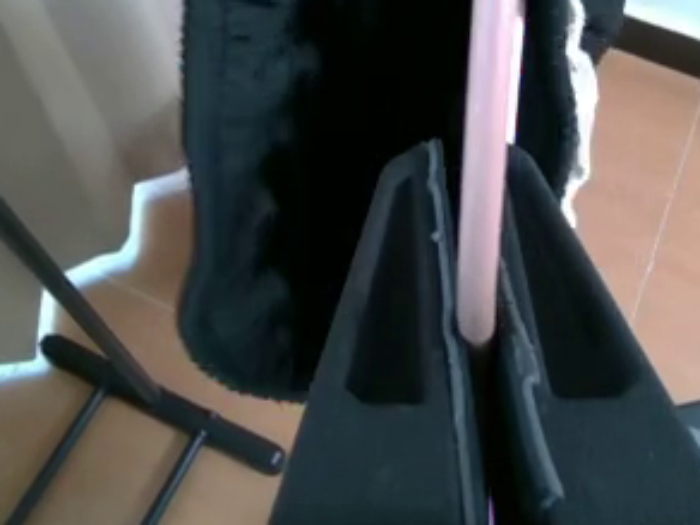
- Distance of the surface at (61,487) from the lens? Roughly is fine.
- Looks like 1.16 meters.
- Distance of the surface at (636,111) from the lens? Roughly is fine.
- Looks like 1.41 meters.
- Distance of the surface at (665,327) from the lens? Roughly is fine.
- Looks like 1.22 meters.
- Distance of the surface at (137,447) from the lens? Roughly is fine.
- Looks like 1.18 meters.
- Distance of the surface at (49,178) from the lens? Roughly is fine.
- Looks like 1.00 meters.
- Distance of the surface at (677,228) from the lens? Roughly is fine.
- Looks like 1.29 meters.
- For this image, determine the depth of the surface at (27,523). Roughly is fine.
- Estimated at 1.13 meters.
